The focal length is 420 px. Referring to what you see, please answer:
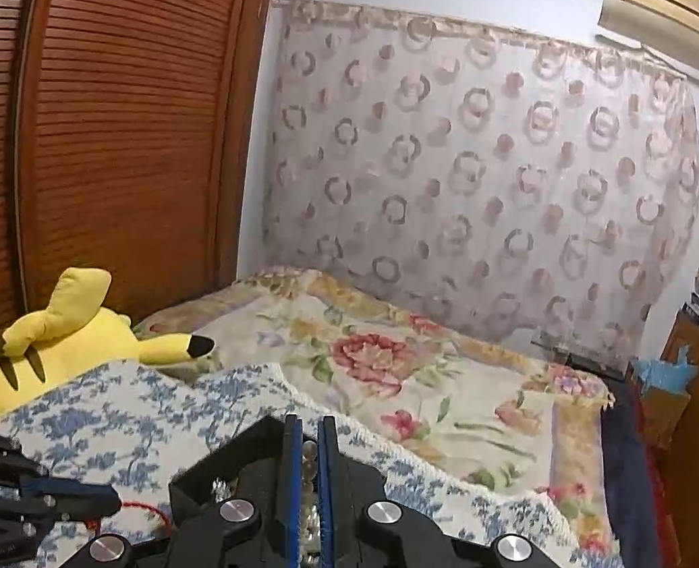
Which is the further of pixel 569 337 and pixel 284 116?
pixel 284 116

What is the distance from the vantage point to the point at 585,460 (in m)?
0.854

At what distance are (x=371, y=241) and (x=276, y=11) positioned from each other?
1.466m

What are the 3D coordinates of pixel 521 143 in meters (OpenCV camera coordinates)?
(0.832, -0.685, 1.800)

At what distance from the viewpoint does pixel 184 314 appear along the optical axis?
43.65 inches

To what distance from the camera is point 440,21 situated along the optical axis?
1.762 meters

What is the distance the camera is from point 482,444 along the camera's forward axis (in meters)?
0.880

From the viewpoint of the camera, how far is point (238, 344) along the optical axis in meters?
1.051

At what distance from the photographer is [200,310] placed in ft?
3.826

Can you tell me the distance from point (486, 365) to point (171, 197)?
1097 millimetres

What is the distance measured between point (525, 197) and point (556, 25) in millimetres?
924

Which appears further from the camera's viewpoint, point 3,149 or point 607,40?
point 607,40

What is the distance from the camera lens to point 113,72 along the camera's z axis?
2.633 feet

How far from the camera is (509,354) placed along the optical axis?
1322 mm

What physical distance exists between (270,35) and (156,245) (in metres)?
1.604

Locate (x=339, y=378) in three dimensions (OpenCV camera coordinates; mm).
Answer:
(-25, 239, 1041)

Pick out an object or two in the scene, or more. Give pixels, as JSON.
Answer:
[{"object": "red string", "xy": [141, 504]}, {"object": "cream bead necklace", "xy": [309, 479]}]

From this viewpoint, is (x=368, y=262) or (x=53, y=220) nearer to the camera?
(x=53, y=220)
